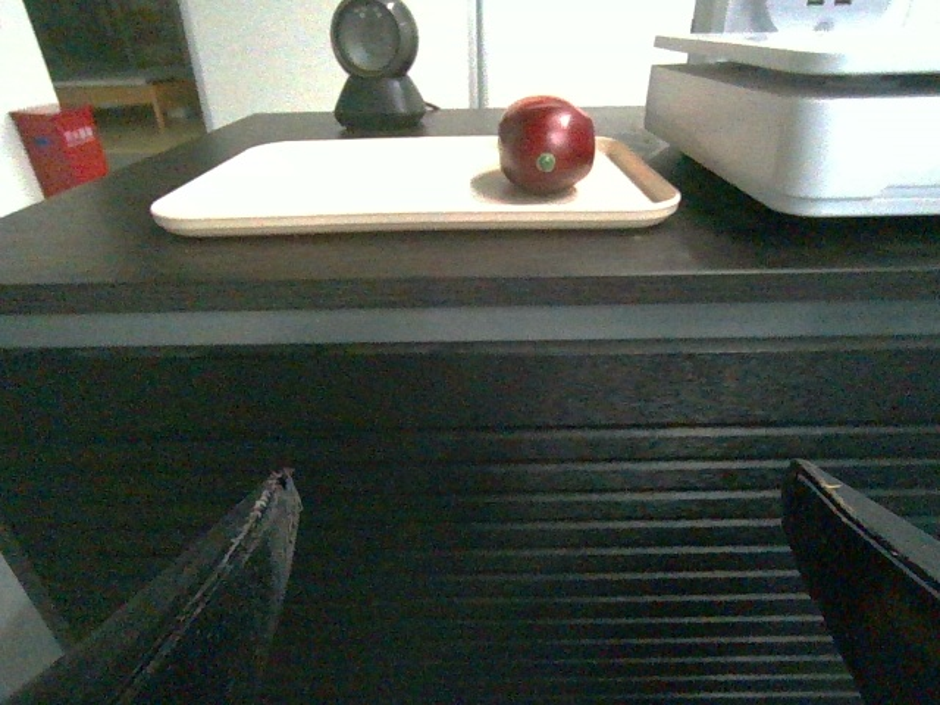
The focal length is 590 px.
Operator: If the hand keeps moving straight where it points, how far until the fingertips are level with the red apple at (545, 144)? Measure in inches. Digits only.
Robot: 11.5
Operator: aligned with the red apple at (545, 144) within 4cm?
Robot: Yes.
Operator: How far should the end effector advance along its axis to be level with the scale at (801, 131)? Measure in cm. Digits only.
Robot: 21.7
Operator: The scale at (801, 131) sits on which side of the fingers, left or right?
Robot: right
